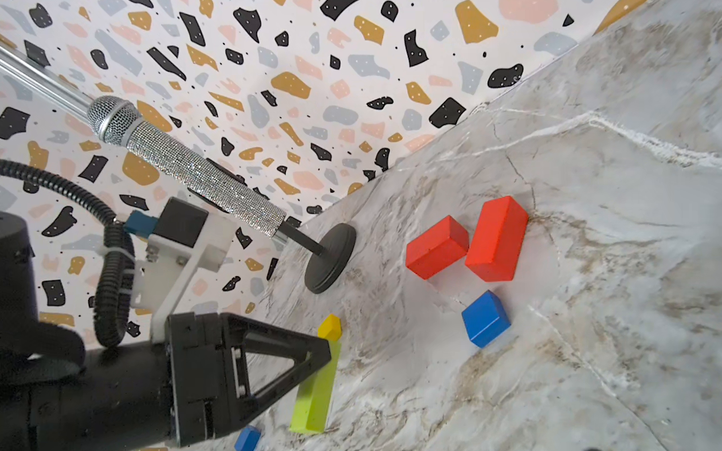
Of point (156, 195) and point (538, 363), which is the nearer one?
point (538, 363)

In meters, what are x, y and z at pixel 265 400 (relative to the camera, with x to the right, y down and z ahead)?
(-0.056, 0.100, 0.239)

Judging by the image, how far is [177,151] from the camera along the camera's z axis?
49.7 centimetres

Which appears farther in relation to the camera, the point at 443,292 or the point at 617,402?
the point at 443,292

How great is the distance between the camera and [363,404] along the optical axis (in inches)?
14.55

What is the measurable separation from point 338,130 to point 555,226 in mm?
448

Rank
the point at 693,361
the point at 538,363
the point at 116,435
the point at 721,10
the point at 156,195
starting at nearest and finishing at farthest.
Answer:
the point at 693,361 < the point at 116,435 < the point at 538,363 < the point at 721,10 < the point at 156,195

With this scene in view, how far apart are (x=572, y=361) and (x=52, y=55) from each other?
2.965 feet

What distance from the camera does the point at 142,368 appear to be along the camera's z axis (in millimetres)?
228

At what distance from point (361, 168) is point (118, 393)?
545 millimetres

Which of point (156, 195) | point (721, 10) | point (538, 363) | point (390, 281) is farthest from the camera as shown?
point (156, 195)

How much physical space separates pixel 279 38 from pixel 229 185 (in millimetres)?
212

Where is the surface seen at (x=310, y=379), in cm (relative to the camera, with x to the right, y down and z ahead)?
(-3.4, 10.2, 27.5)

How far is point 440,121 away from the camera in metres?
0.575

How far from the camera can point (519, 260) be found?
0.989 feet

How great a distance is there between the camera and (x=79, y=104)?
0.796 metres

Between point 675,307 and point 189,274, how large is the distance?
29.1 centimetres

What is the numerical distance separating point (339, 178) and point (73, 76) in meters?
0.488

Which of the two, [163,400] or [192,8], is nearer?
[163,400]

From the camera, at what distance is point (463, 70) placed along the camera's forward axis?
502 mm

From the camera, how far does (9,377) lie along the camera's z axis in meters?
0.204

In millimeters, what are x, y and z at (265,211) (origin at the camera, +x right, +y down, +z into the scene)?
(-118, -15, 522)

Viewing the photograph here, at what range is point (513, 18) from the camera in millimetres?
431
